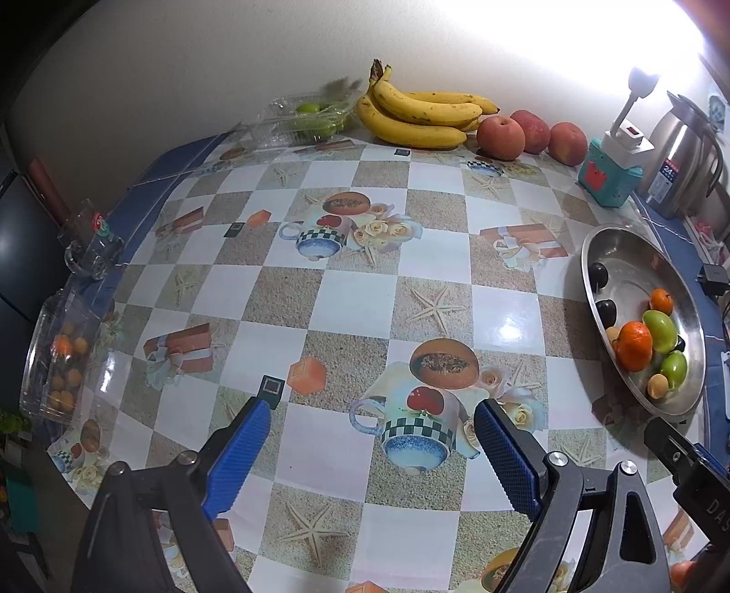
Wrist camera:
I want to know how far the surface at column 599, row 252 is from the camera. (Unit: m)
Roughly 0.230 m.
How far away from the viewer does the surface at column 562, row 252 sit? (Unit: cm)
Roughly 24.6 cm.
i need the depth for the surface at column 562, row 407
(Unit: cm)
Roughly 17.8 cm.
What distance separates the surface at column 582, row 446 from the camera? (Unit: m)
Roughly 0.160 m.
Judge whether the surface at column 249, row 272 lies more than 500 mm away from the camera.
No.
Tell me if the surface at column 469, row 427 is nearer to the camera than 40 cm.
Yes.
